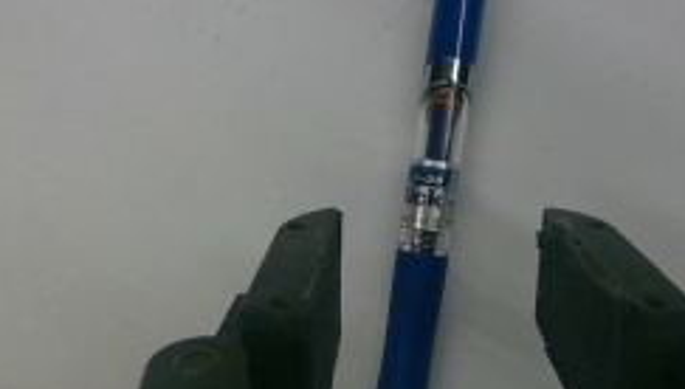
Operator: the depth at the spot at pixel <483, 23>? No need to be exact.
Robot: 15 cm
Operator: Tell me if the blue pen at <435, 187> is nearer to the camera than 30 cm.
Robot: yes
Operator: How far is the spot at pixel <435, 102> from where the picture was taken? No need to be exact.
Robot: 13 cm
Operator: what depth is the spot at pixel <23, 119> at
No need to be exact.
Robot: 16 cm
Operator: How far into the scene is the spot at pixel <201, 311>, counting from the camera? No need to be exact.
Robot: 15 cm
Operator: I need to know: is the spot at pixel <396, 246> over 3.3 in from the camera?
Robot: yes
